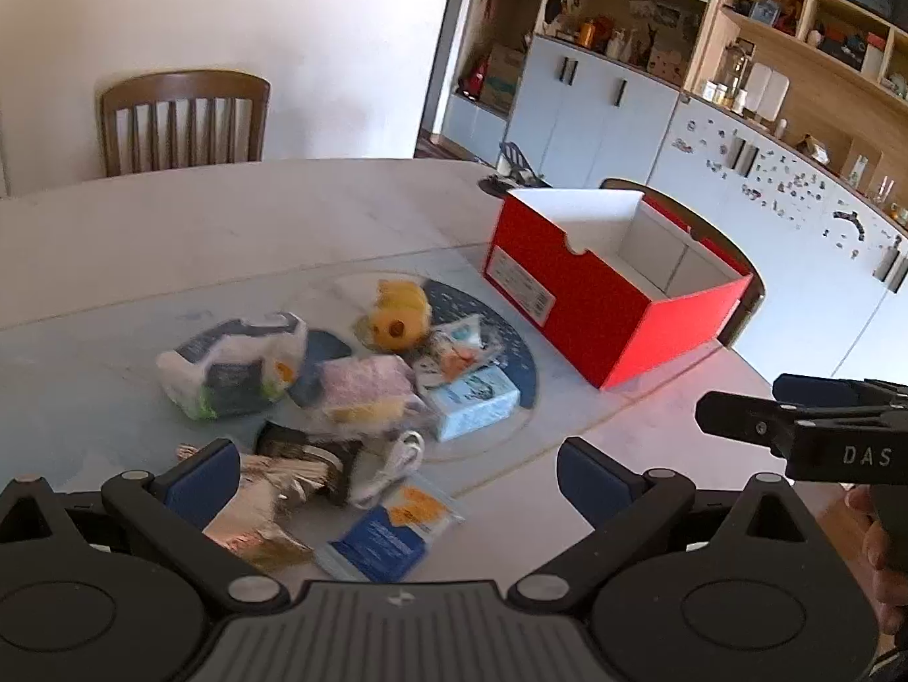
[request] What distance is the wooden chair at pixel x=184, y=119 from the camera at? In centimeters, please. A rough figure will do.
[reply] 113
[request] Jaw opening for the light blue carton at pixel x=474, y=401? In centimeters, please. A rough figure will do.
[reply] 4
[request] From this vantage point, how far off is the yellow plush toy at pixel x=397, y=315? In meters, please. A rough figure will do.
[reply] 0.41
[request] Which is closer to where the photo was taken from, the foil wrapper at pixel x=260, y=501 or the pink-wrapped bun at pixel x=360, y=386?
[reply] foil wrapper
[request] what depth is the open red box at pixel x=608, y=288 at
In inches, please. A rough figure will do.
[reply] 16
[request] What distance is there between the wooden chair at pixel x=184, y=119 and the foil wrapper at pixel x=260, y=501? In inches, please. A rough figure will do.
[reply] 47
